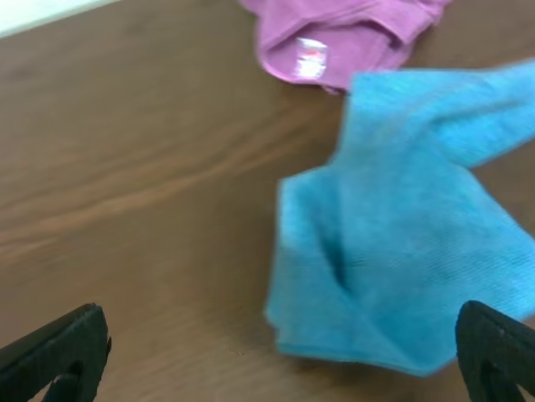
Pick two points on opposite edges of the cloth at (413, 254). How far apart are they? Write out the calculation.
Actual span: about 17.7 cm
Opposite edges: (403, 70), (420, 374)
Span in pixels = sqrt((420 - 403)^2 + (374 - 70)^2) = 304 px
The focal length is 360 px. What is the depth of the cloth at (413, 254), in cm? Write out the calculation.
Depth = focal length * actual span / span in pixels = 360 * 17.7 / 304 = 21.0 cm
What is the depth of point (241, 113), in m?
0.318
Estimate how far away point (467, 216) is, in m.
0.205
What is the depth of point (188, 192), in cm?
27.9
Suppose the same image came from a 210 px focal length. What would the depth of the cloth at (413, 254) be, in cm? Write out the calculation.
Depth = focal length * actual span / span in pixels = 210 * 17.7 / 304 = 12.2 cm
